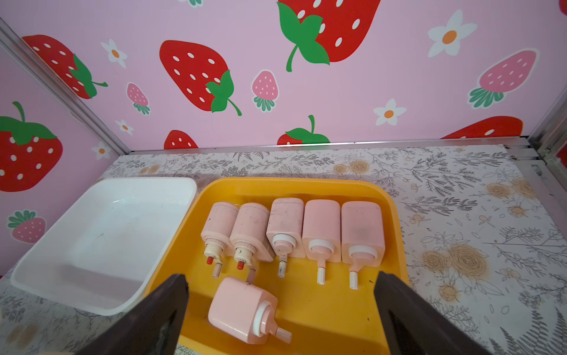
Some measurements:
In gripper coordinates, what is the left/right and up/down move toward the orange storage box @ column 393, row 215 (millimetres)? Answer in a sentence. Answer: To line the gripper up with the orange storage box @ column 393, row 215 in its own frame, it should move 153 millimetres right and 80 millimetres down.
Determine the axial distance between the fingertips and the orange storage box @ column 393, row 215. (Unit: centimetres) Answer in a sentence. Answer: In the gripper's forward direction, the gap from the tips to the orange storage box @ column 393, row 215 measures 15.9 centimetres.
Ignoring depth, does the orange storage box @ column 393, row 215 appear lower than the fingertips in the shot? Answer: No.
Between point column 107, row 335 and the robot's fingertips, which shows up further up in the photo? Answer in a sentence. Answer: The robot's fingertips are further up in the photo.
